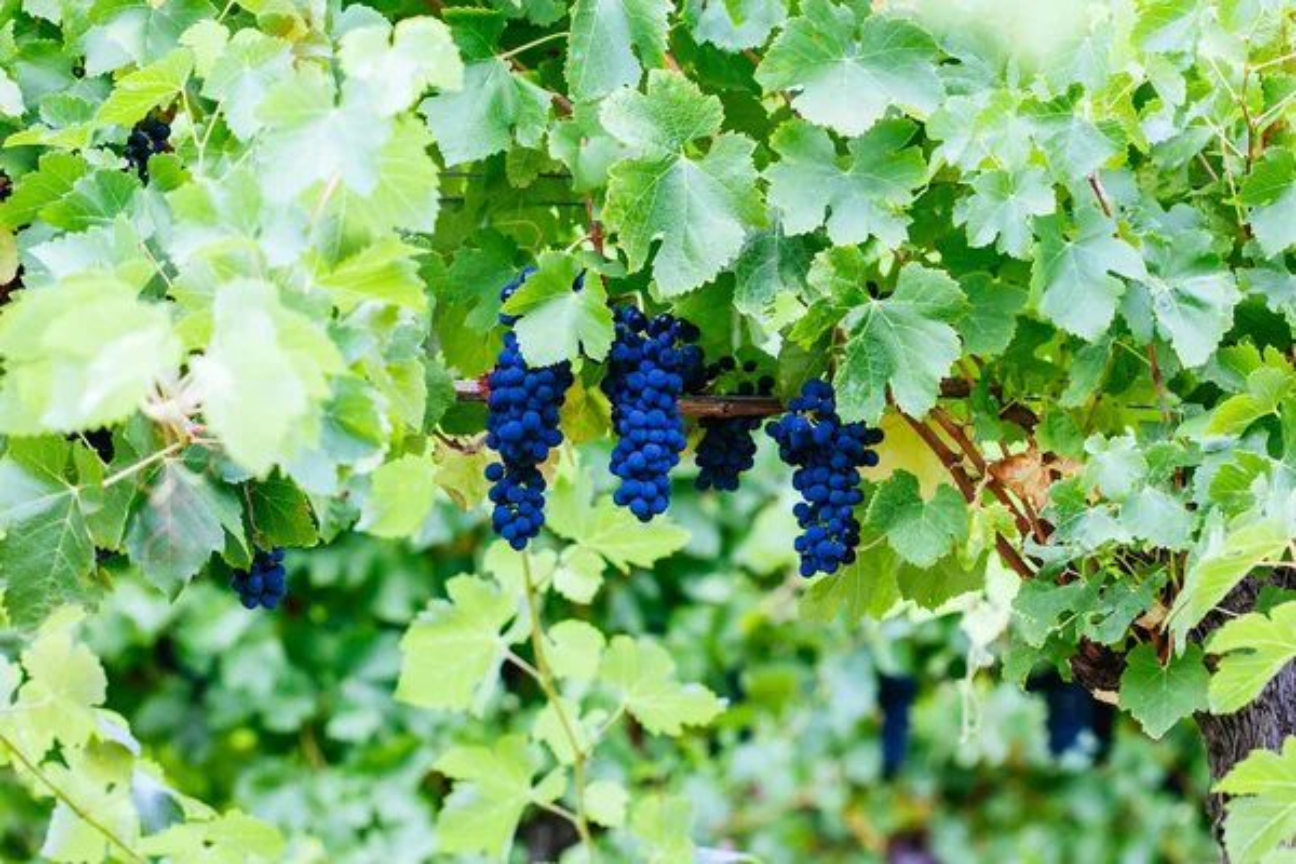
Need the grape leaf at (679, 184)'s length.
It's 0.16 metres long.
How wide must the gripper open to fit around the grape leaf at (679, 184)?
0.11 metres or so.
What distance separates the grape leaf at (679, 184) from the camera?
1.74 metres from the camera.
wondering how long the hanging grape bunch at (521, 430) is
Around 0.20 metres long.
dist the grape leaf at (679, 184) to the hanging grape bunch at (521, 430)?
About 0.21 metres, straight-line.
